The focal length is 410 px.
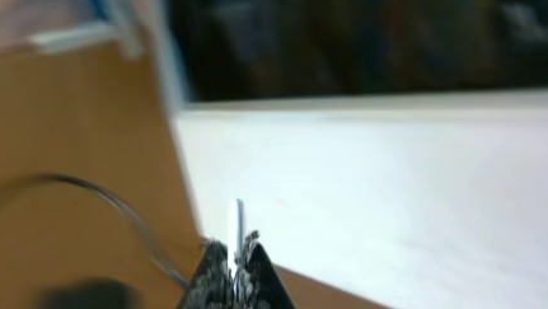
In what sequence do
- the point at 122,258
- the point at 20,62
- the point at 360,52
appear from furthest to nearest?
the point at 122,258
the point at 20,62
the point at 360,52

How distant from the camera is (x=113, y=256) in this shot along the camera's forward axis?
3.243 ft

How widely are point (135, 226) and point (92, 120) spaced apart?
29.1cm

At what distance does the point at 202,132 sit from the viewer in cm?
100.6

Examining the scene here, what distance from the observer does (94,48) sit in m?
0.921

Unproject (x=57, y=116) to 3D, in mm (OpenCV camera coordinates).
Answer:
(-484, -85, 871)

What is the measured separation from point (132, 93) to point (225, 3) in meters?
0.324

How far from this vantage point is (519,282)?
2.008ft

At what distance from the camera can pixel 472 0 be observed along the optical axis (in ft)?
1.948

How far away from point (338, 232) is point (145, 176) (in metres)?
0.512

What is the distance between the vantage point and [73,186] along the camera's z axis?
0.907m

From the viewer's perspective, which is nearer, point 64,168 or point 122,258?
point 64,168

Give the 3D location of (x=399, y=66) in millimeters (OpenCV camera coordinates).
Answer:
(200, -142, 684)

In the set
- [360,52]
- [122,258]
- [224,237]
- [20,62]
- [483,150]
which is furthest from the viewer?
[224,237]

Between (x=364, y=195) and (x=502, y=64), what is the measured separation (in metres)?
0.289

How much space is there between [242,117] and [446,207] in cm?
43.4

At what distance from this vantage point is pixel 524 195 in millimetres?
566

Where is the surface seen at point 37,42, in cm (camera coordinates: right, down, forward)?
(-51.3, -24.2, 82.8)

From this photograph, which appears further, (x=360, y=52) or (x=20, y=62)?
(x=20, y=62)

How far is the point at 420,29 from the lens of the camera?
25.44 inches

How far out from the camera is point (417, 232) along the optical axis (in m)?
0.691

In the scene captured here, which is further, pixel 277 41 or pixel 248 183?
pixel 248 183

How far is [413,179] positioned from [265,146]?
1.031ft
